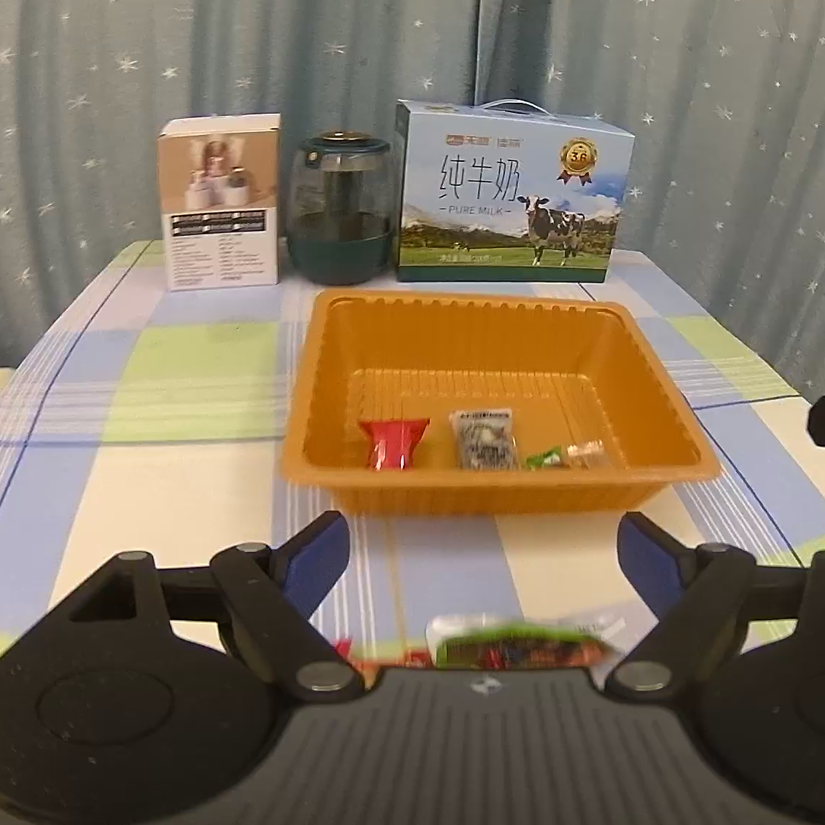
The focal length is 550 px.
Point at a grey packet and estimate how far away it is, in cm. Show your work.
Location: (486, 440)
Endpoints: (455, 444), (514, 436)
Span in pixels = √((514 - 455)² + (444 - 436)²) = 60 px
Real span ≈ 4.4 cm
Depth = focal length × real span / span in pixels = 550 × 4.4 / 60 = 40.3 cm
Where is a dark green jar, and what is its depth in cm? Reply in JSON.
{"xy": [340, 213], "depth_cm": 56.2}
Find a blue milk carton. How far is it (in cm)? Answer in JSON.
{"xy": [511, 197], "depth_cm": 60.8}
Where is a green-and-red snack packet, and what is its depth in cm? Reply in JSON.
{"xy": [520, 646], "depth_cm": 25.6}
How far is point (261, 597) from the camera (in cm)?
7.7
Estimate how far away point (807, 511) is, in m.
0.392
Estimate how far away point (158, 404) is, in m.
0.395
